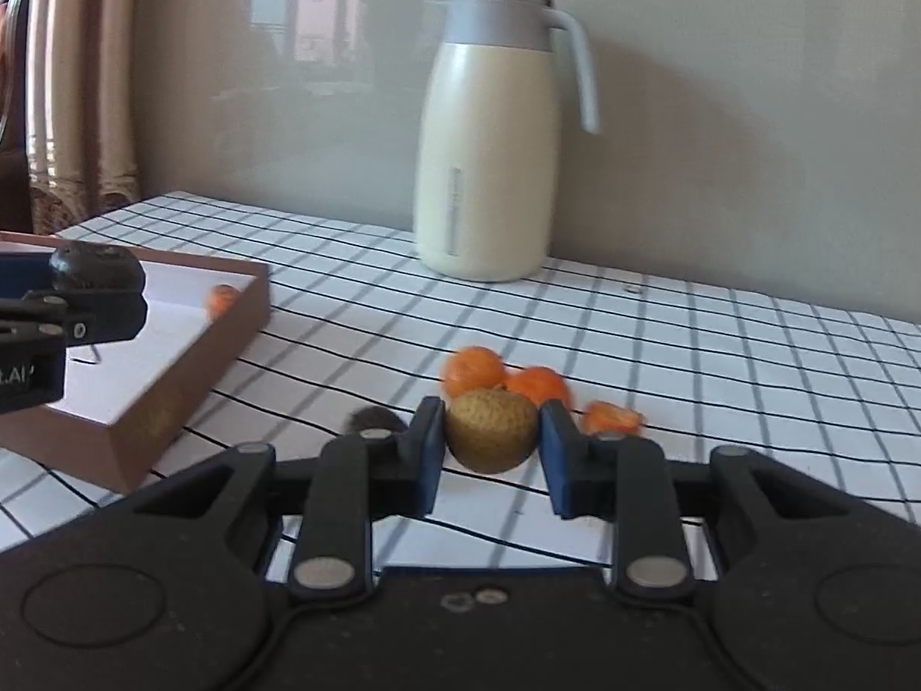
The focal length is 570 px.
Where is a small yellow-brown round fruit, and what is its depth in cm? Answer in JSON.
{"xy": [491, 428], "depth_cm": 13.1}
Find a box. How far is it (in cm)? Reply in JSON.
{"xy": [125, 421], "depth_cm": 22.5}
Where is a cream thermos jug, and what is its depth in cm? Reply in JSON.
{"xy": [491, 117], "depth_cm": 47.9}
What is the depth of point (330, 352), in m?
0.393
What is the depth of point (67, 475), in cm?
22.7
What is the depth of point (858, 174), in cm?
51.1
